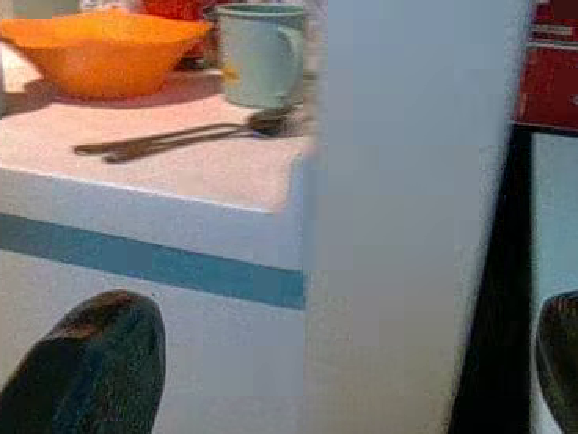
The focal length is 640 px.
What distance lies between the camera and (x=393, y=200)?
33.0cm

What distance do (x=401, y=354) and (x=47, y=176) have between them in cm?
24.3

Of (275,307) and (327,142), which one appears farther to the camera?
(275,307)

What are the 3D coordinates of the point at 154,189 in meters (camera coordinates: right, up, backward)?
(-0.080, 0.016, -0.381)

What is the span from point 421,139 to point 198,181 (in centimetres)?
14.7

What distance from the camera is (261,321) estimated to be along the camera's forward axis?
404mm

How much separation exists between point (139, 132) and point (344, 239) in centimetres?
21.2

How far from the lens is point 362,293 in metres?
0.36

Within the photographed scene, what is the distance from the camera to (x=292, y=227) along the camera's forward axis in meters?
0.36

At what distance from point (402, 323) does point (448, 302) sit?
0.03m

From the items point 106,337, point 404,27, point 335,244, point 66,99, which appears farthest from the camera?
point 66,99

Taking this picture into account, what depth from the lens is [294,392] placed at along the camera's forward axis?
16.41 inches

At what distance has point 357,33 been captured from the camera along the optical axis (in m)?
0.30

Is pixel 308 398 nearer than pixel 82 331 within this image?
No

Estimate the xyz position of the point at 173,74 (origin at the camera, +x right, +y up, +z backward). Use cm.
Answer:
(-12.2, 14.9, -68.2)

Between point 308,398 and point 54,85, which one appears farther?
point 54,85

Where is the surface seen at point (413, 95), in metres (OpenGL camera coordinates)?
(0.059, 0.058, -0.306)

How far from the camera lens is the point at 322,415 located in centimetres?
40.7

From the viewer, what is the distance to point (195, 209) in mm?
372

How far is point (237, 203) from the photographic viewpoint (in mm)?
364

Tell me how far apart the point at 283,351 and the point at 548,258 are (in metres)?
0.23

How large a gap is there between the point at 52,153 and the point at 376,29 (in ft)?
0.81

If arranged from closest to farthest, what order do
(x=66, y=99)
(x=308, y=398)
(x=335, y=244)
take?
1. (x=335, y=244)
2. (x=308, y=398)
3. (x=66, y=99)
